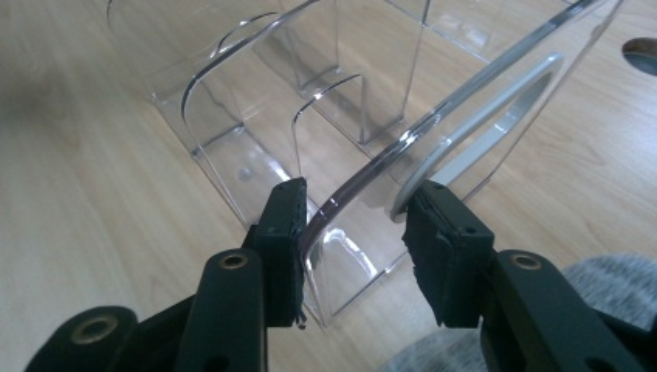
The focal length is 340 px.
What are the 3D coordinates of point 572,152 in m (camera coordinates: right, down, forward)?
(0.177, -0.024, 0.242)

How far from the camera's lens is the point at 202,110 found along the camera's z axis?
0.923ft

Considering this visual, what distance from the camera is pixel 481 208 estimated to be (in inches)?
8.82

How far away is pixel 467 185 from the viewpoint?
22.7 cm

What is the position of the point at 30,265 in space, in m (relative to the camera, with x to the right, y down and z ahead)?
(-0.197, 0.053, 0.221)

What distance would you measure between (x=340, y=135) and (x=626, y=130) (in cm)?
21.3

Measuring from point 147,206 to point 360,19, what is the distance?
0.839ft

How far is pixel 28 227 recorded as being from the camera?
0.772 feet

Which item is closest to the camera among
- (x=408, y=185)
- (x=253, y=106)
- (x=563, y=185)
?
(x=408, y=185)

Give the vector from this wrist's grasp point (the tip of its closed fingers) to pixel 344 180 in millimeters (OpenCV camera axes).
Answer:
(3, -10, 128)

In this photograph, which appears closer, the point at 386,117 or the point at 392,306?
the point at 392,306

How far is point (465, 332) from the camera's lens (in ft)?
0.578

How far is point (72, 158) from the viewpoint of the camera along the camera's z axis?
26.4 centimetres

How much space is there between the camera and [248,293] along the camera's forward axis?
2.36 inches

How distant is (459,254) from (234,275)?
47 millimetres

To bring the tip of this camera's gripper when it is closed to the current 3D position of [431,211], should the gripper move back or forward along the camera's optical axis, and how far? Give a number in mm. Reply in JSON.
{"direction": "back", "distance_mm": 27}

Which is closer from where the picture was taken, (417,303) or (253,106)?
(417,303)

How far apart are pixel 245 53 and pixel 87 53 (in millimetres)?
160

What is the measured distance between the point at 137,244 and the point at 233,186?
2.88 inches

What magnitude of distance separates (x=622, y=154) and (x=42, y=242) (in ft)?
1.347

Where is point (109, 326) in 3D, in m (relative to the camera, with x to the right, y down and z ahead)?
(-0.036, 0.023, 0.055)

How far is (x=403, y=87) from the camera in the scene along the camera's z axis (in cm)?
28.2

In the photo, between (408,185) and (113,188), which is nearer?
(408,185)

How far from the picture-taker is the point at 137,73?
1.014 ft

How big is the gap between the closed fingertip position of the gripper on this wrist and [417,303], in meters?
0.113

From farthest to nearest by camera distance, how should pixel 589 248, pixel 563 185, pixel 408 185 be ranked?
1. pixel 563 185
2. pixel 589 248
3. pixel 408 185

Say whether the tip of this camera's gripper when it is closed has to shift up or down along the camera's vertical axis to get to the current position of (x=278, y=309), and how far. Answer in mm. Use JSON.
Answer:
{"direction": "down", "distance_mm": 22}
